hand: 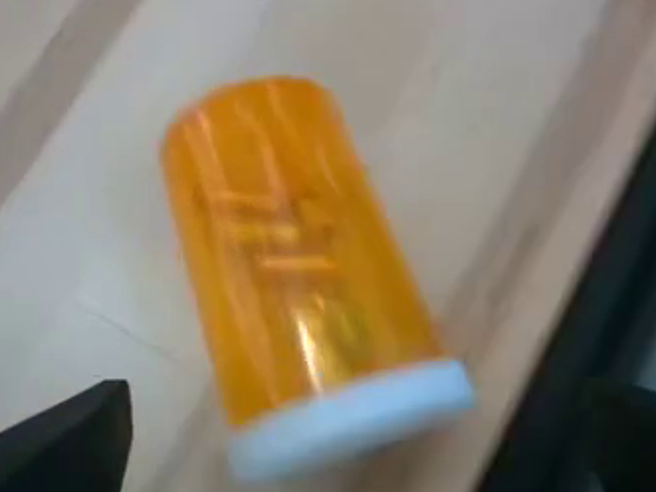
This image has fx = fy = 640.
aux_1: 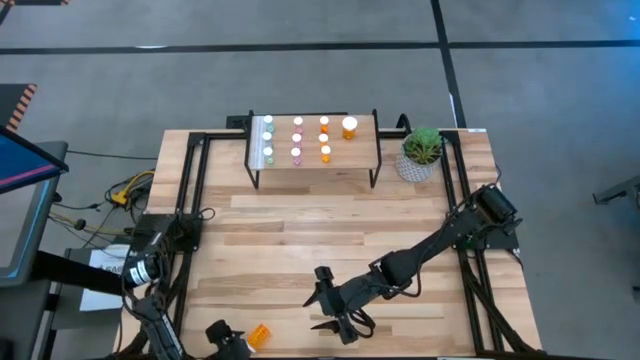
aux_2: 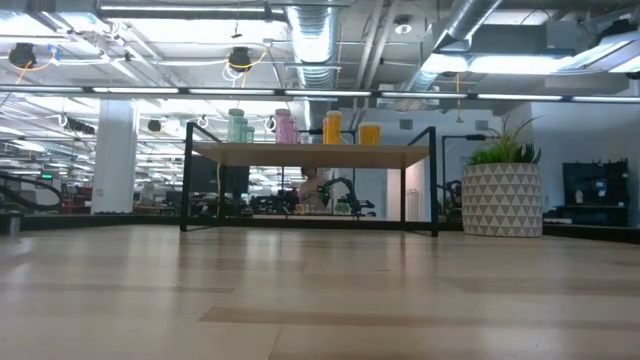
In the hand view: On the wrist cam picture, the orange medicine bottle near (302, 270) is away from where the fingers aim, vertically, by 23 mm up.
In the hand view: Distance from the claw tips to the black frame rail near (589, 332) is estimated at 68 mm.
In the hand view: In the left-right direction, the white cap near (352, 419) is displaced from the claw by 2 mm left.
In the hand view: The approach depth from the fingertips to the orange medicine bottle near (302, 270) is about 5 mm.
